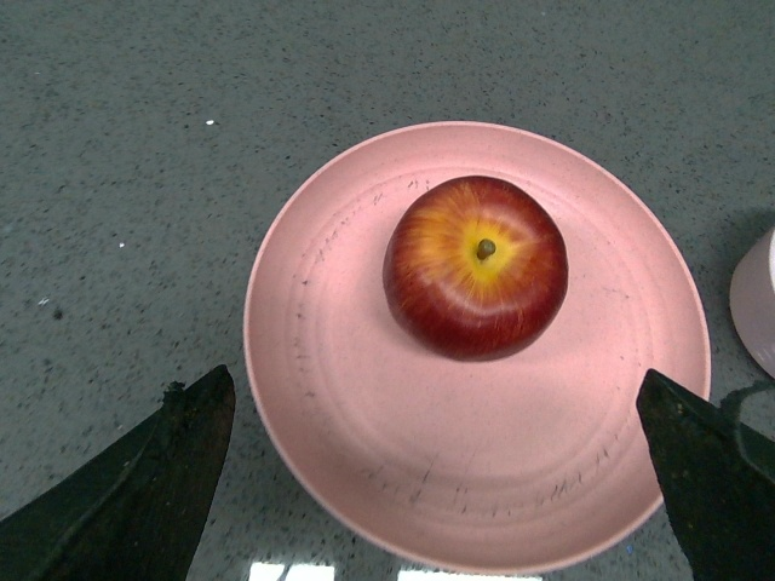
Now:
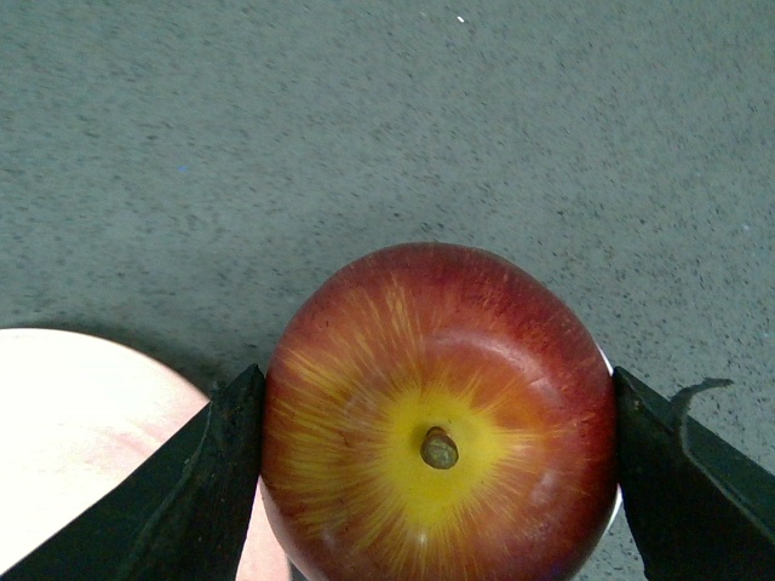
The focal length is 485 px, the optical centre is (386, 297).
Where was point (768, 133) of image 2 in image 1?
out of view
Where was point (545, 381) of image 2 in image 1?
moved
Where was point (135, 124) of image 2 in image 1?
[569, 41]
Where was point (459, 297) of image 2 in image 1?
moved
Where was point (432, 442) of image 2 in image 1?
moved
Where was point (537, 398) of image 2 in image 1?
moved
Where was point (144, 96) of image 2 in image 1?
[576, 25]
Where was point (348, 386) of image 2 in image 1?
moved
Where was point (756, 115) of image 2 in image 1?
out of view
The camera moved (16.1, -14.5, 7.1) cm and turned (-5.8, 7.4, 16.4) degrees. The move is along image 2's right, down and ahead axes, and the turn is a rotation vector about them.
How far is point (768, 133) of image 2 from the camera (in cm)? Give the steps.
In image 1: out of view, so can't triangulate
Estimated depth ≈ 30.2 cm
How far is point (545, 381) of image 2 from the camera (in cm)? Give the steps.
In image 1: it moved, so can't triangulate
Estimated depth ≈ 8.3 cm
